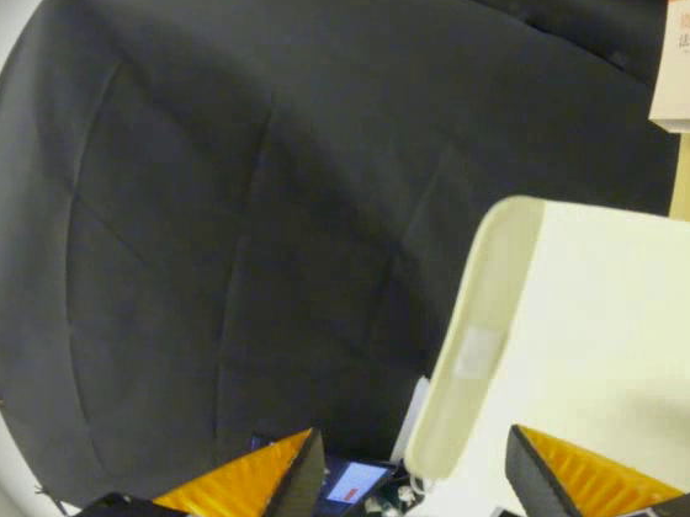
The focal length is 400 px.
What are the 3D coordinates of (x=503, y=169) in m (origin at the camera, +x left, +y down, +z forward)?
(-0.299, -0.200, 0.704)

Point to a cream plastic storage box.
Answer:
(679,336)

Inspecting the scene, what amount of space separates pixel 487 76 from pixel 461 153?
0.607 feet

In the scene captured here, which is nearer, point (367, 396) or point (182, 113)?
point (182, 113)

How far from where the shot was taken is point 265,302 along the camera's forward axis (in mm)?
824

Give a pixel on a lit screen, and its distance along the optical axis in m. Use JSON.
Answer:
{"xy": [357, 483], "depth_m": 0.695}

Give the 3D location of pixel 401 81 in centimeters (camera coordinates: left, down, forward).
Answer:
(-9.3, -38.7, 68.3)

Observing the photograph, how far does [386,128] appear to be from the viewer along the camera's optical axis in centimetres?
72.3

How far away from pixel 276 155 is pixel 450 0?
19.81 inches

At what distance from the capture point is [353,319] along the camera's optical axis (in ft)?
2.809

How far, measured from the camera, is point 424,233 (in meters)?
0.797

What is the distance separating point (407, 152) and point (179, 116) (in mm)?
496

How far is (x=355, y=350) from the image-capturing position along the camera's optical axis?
87.2 cm

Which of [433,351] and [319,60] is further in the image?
[433,351]

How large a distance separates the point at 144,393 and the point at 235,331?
325mm

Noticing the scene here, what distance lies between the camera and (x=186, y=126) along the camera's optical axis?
0.754 meters

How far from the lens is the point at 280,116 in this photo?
74.7cm

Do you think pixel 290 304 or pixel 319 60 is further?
pixel 290 304

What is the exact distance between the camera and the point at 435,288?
0.842m
